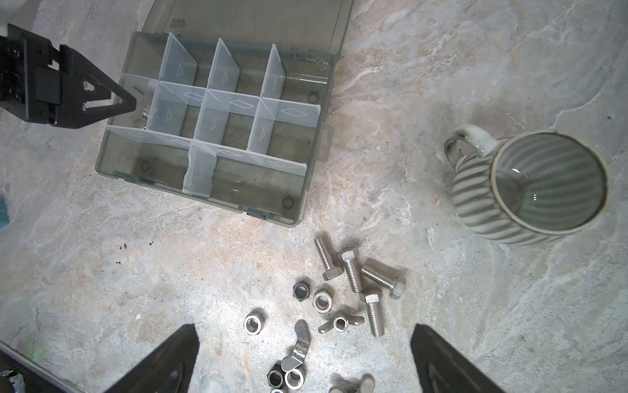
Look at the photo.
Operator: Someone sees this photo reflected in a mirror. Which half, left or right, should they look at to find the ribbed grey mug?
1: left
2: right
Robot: 1: left
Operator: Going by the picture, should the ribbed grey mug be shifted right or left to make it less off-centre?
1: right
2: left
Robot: 2: left
